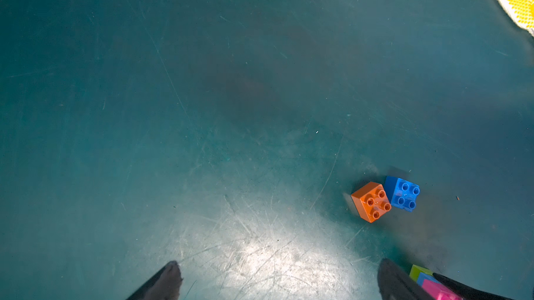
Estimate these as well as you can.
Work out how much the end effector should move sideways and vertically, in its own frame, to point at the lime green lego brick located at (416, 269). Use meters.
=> 0.173 m right, 0.153 m down
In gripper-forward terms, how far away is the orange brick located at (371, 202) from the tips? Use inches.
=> around 4.3 in
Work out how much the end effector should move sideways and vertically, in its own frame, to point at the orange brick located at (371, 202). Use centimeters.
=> 10.4 cm right, 6.4 cm down
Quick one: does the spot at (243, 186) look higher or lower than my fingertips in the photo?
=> higher
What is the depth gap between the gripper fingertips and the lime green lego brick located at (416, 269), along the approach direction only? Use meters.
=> around 0.093 m
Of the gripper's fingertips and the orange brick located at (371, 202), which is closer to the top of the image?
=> the orange brick located at (371, 202)
